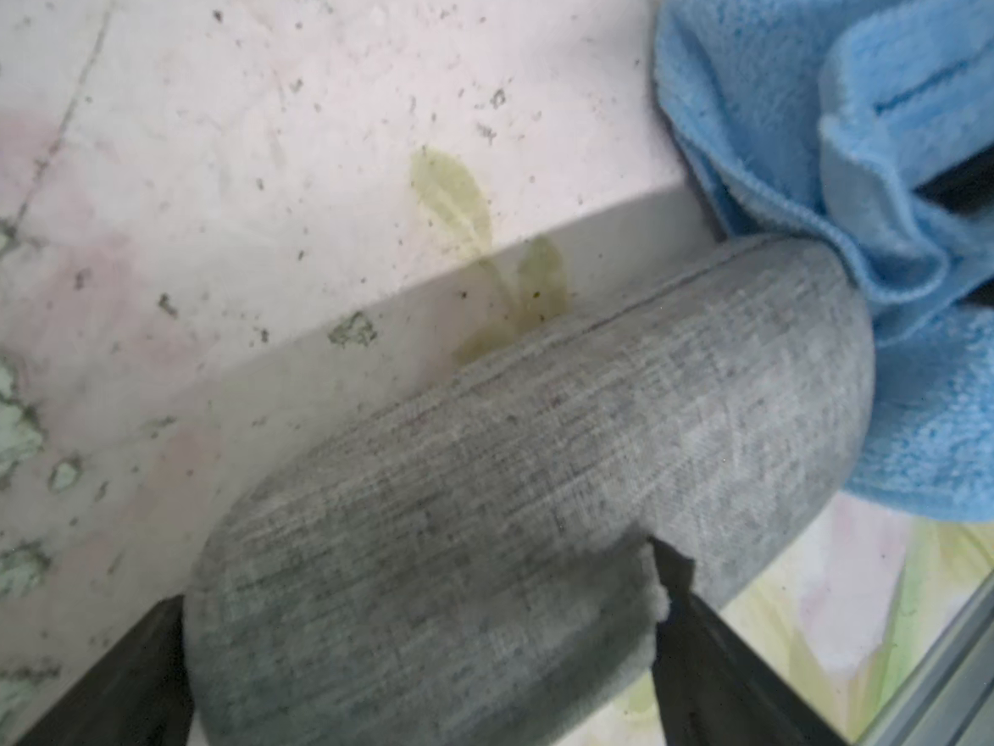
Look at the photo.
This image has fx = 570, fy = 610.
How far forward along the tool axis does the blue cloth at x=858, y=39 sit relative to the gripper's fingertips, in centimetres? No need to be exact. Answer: The along-axis distance from the fingertips to the blue cloth at x=858, y=39 works out to 6 centimetres.
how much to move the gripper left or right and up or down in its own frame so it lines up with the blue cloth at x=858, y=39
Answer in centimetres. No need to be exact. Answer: To line the gripper up with the blue cloth at x=858, y=39 in its own frame, it should move 8 centimetres to the right and 8 centimetres up.
